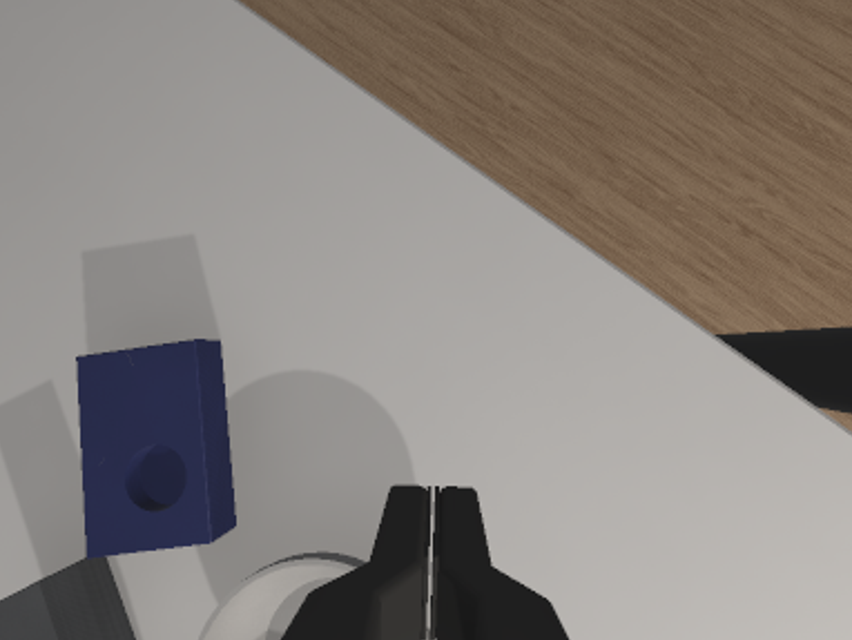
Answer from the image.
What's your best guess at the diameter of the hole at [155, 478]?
Roughly 0.03m
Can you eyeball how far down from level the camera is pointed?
Roughly 83°
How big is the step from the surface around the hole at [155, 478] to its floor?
Roughly 0.01m
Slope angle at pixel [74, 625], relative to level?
Roughly 90°
